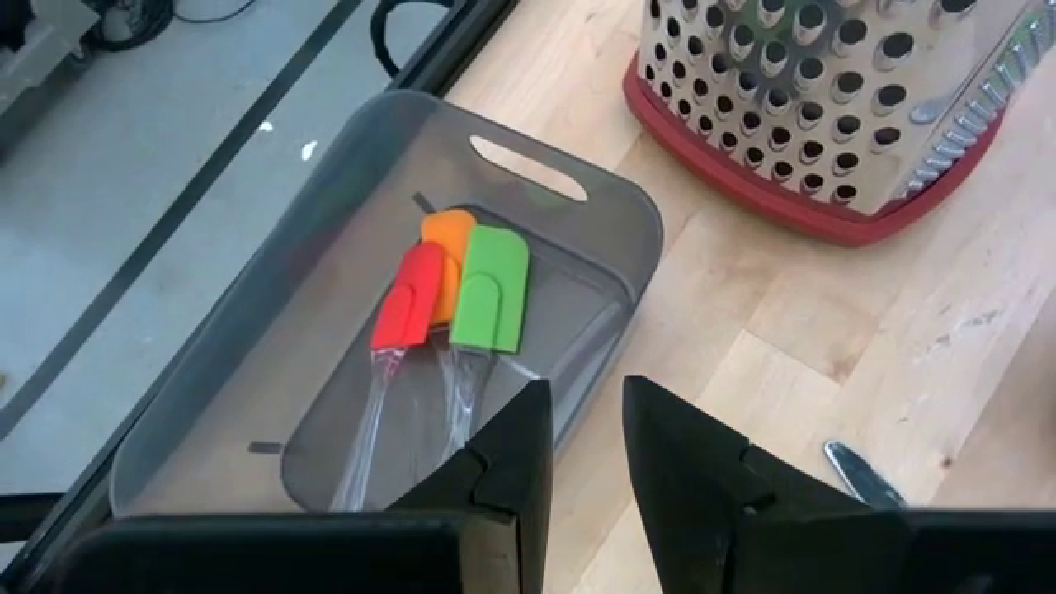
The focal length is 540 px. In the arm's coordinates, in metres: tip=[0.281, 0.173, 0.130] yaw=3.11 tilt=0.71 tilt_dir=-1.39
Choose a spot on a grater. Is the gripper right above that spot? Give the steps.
Grater: at (822, 101)
Going straight down, the gripper lands at: (612, 447)
Gap right in the picture ≈ 0.080 m
Gap up in the picture ≈ 0.105 m
Picture right, in the arm's axes = (cos(yaw), sin(yaw)) = (cos(3.11), sin(3.11)) = (-1.000, 0.032)
Picture up, in the arm's axes = (-sin(yaw), cos(yaw)) = (-0.032, -1.000)
Move = gap right × picture right + gap up × picture up = 0.080 × (-1.000, 0.032) + 0.105 × (-0.032, -1.000) = (-0.083, -0.102) m
Target = tip + move = (0.281, 0.173) + (-0.083, -0.102) = (0.198, 0.071) m
Length of the move = √((-0.083)² + (-0.102)²) = 0.132 m
Lined up (within 0.02 m)? 0.132 ≥ 0.02, so no
